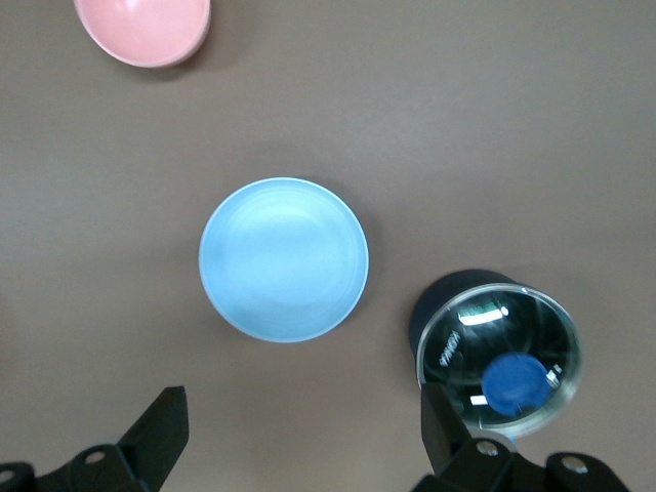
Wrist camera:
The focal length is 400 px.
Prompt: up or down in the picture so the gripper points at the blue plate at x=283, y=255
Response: up

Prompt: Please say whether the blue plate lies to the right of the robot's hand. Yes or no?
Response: no

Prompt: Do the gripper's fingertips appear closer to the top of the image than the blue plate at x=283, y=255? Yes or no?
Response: no

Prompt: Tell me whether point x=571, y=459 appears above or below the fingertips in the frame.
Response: below

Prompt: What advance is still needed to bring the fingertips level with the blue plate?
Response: 329 mm

